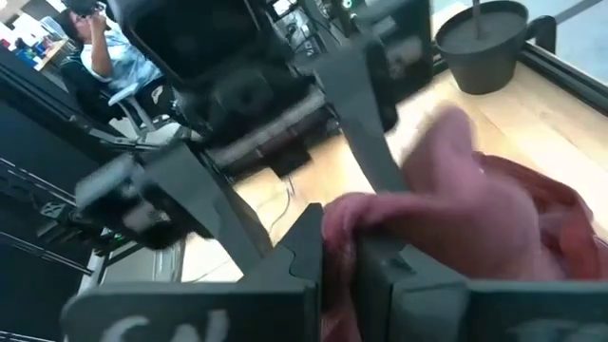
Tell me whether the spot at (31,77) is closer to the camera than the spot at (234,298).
no

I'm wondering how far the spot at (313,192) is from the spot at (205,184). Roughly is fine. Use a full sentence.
The straight-line distance between the spot at (205,184) and the spot at (313,192) is 0.46 meters.

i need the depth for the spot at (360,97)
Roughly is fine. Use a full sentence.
From where the picture was taken, the spot at (360,97) is about 0.13 meters away.

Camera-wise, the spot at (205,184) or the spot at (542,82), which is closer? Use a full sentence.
Comparing how far the spot at (205,184) and the spot at (542,82) are from the camera, the nearer is the spot at (205,184).

